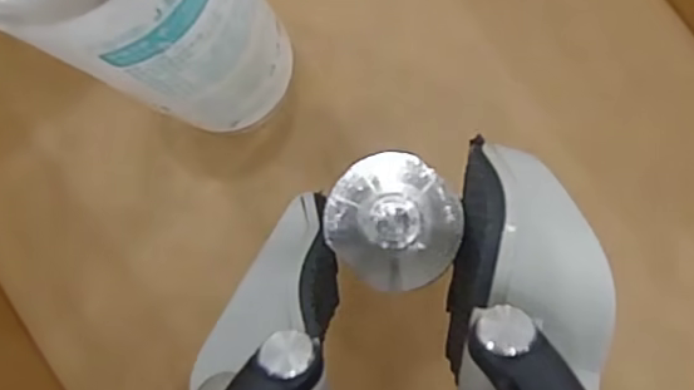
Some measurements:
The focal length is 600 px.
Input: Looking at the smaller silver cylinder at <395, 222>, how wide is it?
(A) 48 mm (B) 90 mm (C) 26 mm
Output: (C) 26 mm
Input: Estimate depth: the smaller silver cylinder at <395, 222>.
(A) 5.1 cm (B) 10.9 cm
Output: (B) 10.9 cm
